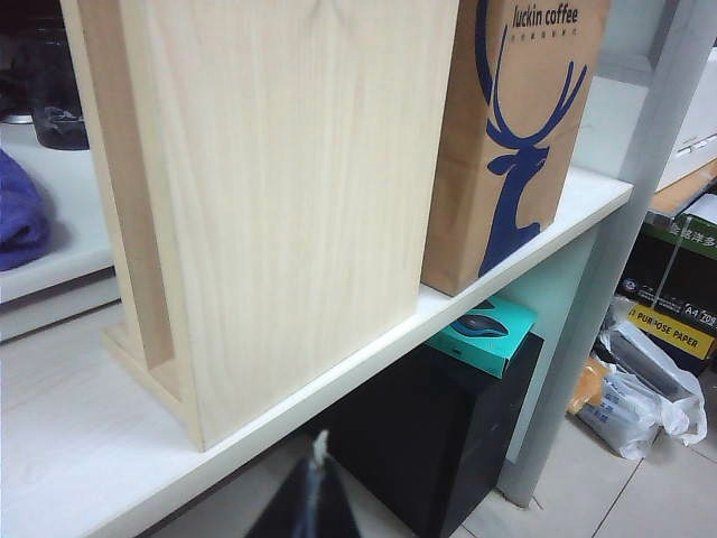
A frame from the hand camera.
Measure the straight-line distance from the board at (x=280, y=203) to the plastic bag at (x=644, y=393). 130.4 cm
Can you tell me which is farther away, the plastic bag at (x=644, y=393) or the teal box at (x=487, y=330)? the plastic bag
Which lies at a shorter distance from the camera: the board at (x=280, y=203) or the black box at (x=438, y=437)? the board
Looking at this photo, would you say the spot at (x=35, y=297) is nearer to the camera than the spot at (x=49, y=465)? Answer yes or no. no
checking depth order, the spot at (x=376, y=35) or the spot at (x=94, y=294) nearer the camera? the spot at (x=376, y=35)
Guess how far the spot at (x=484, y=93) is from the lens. 36.0 cm
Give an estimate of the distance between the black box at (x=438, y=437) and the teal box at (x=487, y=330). 21.0 cm
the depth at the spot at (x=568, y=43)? 41.9 cm
